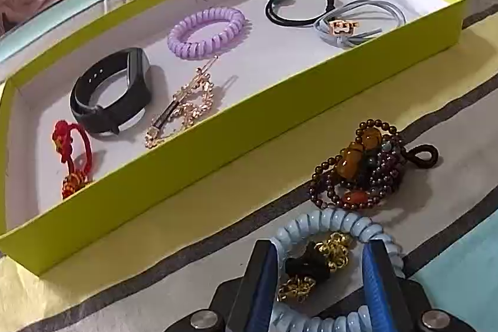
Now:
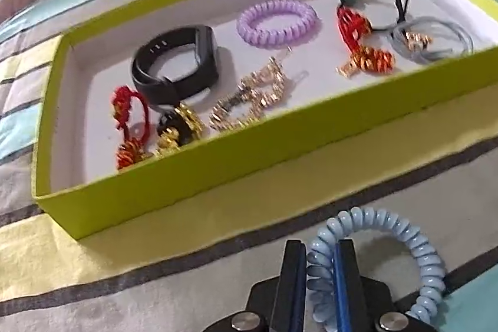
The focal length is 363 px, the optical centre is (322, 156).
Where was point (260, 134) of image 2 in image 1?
[188, 143]
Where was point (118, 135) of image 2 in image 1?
[63, 169]
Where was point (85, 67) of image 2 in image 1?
[33, 106]
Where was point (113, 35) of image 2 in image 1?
[55, 70]
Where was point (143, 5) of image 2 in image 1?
[78, 36]
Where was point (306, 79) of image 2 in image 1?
[235, 84]
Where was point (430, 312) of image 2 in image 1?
hidden
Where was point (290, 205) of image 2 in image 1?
[227, 213]
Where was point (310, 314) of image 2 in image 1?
hidden
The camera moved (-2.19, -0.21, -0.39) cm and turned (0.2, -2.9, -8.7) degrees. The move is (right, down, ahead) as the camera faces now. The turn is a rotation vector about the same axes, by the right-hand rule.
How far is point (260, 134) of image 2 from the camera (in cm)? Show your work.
In image 1: (188, 143)
Lens distortion: too large to triangulate
Estimated depth ≈ 14.4 cm
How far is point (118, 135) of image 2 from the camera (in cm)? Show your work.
In image 1: (63, 169)
Lens distortion: too large to triangulate
Estimated depth ≈ 17.7 cm
